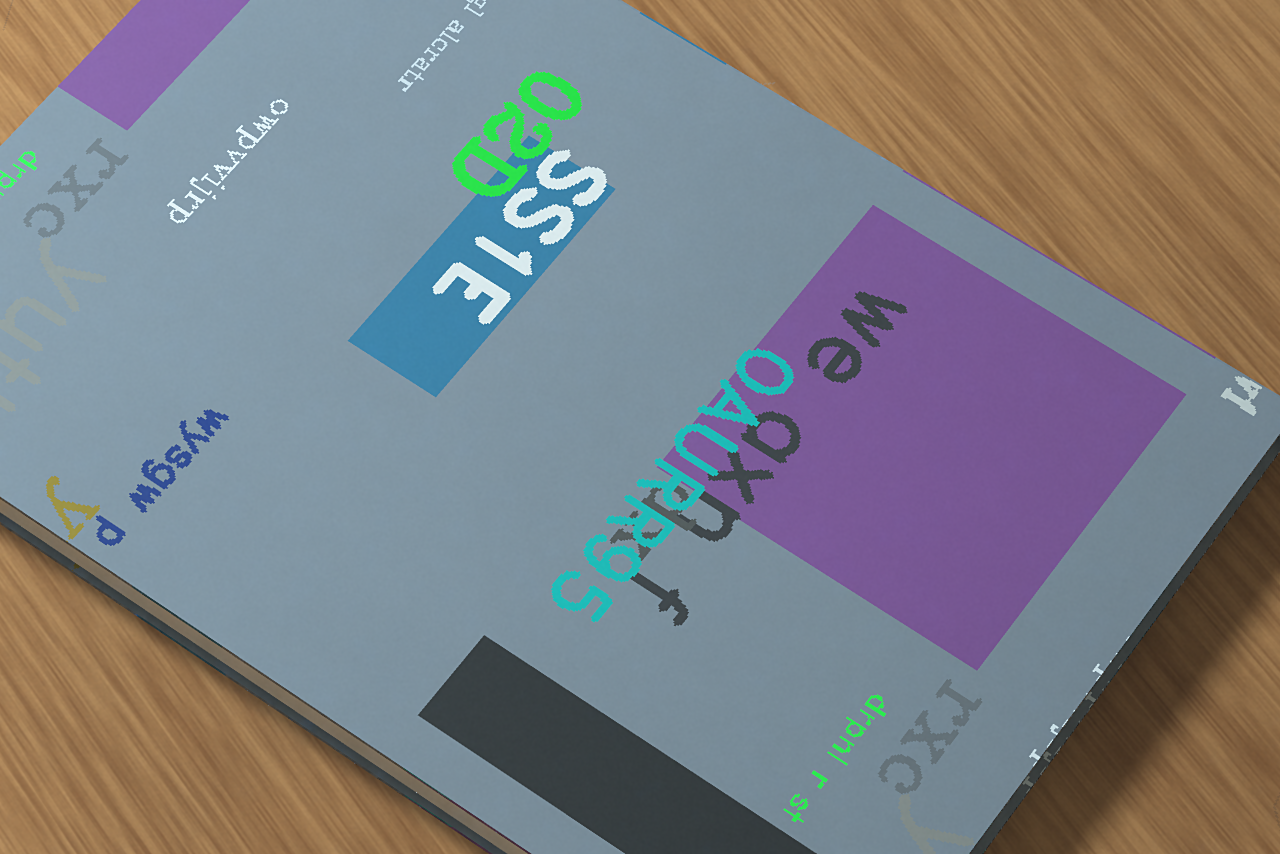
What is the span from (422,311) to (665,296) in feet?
0.145

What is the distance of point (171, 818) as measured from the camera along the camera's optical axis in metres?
0.727

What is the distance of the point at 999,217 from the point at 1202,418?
61 millimetres

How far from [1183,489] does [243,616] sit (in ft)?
0.549

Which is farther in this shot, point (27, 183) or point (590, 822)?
point (27, 183)

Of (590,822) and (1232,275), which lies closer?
(590,822)

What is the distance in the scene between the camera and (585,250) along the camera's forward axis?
0.772 meters

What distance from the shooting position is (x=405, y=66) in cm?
79.1

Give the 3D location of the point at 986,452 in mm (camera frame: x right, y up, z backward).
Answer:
(62, -5, -753)

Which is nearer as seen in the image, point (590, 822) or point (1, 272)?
point (590, 822)

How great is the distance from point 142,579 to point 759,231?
0.131m

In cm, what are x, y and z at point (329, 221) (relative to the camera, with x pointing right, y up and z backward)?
(-5.7, 3.8, -77.4)

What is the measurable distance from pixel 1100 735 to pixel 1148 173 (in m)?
0.118

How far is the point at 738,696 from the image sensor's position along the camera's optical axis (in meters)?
0.728

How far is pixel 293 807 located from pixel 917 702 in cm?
10.9

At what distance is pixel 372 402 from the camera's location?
755mm

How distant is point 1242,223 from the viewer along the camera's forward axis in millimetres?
793

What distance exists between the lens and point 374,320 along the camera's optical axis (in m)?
0.764

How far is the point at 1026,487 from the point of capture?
2.461ft

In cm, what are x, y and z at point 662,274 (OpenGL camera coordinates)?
(0.4, 2.8, -77.0)

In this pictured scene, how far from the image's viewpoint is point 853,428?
2.478 feet
